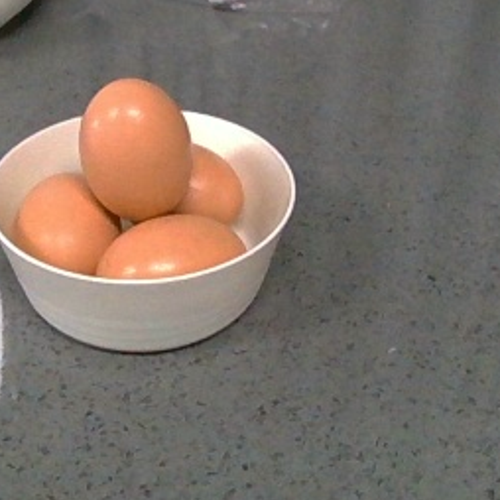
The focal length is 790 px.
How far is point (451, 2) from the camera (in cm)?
61.8
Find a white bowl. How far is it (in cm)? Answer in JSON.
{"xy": [107, 313], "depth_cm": 27.1}
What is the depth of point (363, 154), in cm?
41.4
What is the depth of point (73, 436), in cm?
25.8
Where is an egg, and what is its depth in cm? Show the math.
Pixel: (132, 128)
Endpoints: (134, 79), (134, 221)
Apparent size = 221 - 79 = 142 px
Physical size: about 5.4 cm
Depth = focal length * physical size / apparent size = 790 * 5.4 / 142 = 30.0 cm
